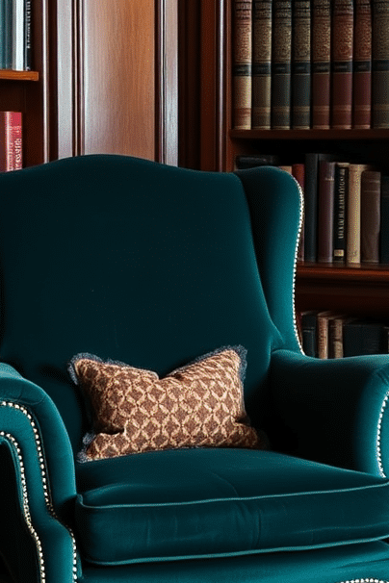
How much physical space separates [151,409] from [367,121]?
1.23m

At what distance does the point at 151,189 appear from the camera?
3.24 meters

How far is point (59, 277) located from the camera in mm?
3062

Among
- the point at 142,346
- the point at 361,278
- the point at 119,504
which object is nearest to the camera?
the point at 119,504

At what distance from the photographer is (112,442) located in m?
2.83

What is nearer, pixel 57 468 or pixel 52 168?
pixel 57 468

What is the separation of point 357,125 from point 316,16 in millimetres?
318

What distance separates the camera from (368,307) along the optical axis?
3.93 meters

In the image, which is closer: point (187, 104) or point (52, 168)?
point (52, 168)

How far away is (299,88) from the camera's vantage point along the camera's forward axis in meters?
3.76

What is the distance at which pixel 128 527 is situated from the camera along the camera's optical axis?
2.45 m

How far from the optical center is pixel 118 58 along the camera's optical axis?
3.76 metres

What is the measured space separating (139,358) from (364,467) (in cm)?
61

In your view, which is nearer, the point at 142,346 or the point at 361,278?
the point at 142,346

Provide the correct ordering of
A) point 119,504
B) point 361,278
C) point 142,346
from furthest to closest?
point 361,278 → point 142,346 → point 119,504

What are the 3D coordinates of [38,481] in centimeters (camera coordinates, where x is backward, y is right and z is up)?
(-253, -29, -35)

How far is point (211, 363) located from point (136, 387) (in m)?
0.22

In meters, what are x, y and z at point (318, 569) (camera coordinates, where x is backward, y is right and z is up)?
(-2.62, 0.23, -0.53)

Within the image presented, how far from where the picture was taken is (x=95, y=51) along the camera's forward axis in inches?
146

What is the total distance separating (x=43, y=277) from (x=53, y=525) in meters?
0.72

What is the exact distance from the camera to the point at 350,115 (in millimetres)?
3711

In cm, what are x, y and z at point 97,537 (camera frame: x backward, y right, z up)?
(-245, -17, -44)

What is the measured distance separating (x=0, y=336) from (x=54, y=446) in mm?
537
